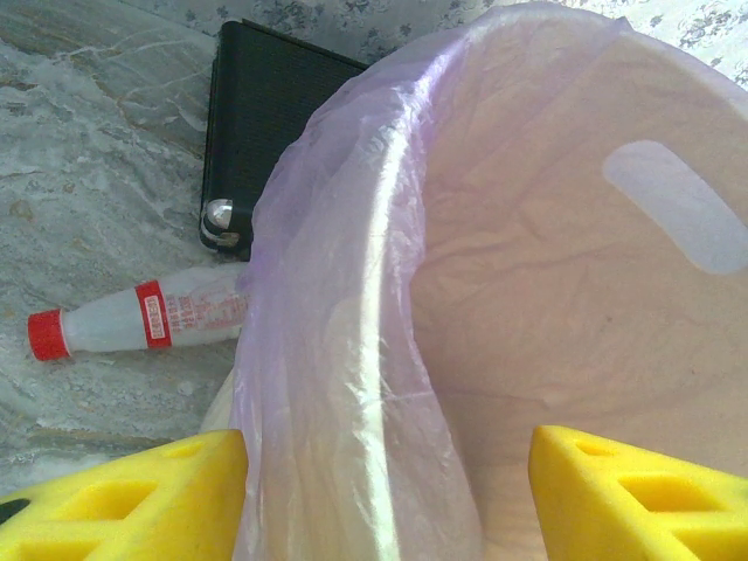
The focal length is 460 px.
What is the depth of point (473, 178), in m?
0.22
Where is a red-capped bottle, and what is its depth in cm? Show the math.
Location: (140, 317)
Endpoints: (135, 286), (143, 348)
Span in pixels = √((143 - 135)² + (348 - 286)²) = 63 px
Real span ≈ 4.0 cm
Distance = focal length · real span / span in pixels = 460 · 4.0 / 63 = 29.2 cm
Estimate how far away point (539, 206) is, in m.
0.24
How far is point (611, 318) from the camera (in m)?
0.27
